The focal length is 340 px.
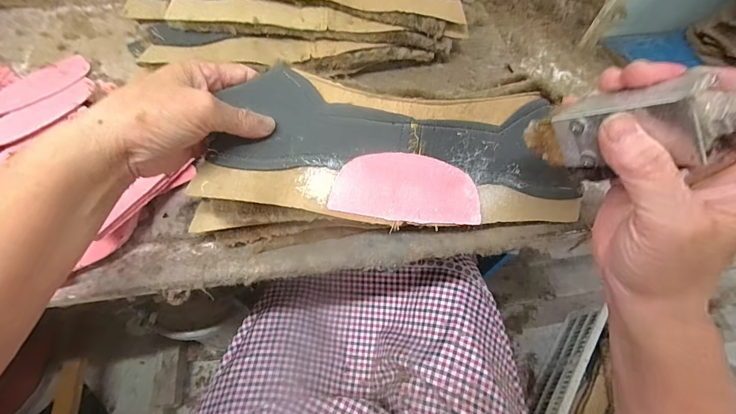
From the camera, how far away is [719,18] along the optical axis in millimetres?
684

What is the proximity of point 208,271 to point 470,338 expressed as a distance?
326mm

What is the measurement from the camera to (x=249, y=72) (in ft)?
0.912

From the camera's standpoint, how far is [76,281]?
0.971ft

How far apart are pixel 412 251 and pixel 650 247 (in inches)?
7.33

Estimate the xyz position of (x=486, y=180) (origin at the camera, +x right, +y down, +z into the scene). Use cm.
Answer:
(10.7, -2.4, 31.8)

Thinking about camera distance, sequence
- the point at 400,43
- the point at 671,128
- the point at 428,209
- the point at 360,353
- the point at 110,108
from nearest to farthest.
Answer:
the point at 671,128 < the point at 110,108 < the point at 428,209 < the point at 400,43 < the point at 360,353

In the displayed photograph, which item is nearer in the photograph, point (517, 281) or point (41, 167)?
point (41, 167)

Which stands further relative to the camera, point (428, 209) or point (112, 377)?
point (112, 377)

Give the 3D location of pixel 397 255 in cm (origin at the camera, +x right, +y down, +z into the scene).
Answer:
(2.8, 4.7, 33.2)

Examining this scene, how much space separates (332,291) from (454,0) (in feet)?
1.435

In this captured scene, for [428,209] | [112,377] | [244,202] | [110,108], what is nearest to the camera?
[110,108]

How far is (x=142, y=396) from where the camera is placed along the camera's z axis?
0.875 metres

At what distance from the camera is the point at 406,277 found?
0.529 m

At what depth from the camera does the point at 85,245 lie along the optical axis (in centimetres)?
22.3

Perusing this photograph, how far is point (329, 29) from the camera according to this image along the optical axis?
39.3 cm

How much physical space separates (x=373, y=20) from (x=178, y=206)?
298 mm

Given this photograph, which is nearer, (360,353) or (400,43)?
(400,43)

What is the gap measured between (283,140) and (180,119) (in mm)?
84

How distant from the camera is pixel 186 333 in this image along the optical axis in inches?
25.36

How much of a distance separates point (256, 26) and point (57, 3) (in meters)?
0.354

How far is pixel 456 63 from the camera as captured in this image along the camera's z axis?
0.465 m

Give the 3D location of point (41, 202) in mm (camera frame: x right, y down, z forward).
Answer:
(-185, -2, 189)
